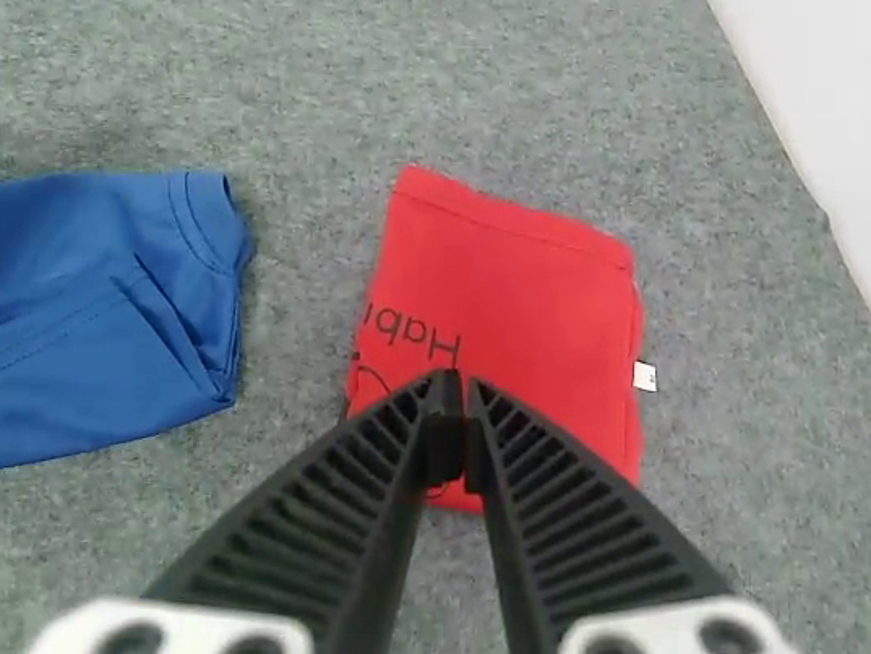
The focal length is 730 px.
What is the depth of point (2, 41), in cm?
37.5
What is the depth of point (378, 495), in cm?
10.3
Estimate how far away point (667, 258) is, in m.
0.469
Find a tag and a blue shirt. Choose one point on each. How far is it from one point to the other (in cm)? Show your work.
Tag: pixel (646, 383), depth ~ 40.1 cm
Blue shirt: pixel (109, 271), depth ~ 32.8 cm
Difference across the image ~ 26.1 cm
Depth difference = 40.1 - 32.8 = 7.3 cm
Straight-line distance = sqrt(difference across the image**2 + depth difference**2) = sqrt(26.1**2 + 7.3**2) = 27.1 cm
